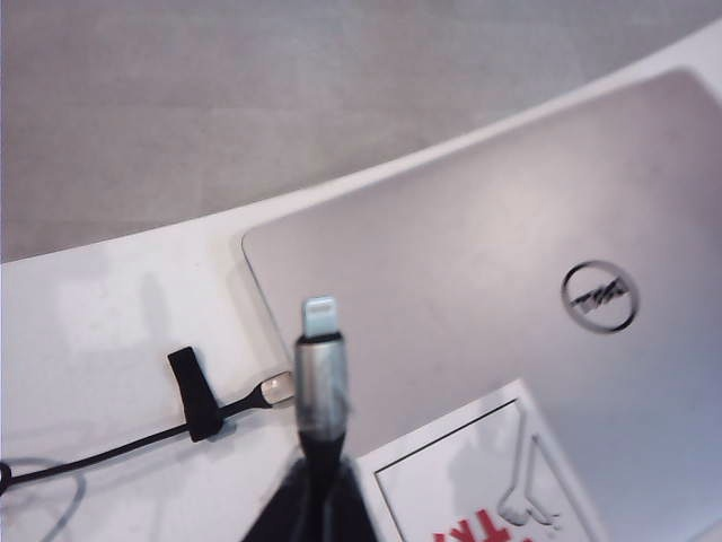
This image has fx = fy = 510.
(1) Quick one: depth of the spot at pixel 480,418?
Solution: 24.5 cm.
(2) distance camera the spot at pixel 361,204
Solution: 28.8 cm.
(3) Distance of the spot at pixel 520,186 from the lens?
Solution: 30.1 cm.
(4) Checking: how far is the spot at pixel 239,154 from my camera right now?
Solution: 116.5 cm.
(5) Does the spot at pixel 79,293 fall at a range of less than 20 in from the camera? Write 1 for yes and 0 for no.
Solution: 1
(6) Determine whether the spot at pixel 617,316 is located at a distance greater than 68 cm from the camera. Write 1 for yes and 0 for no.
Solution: 0
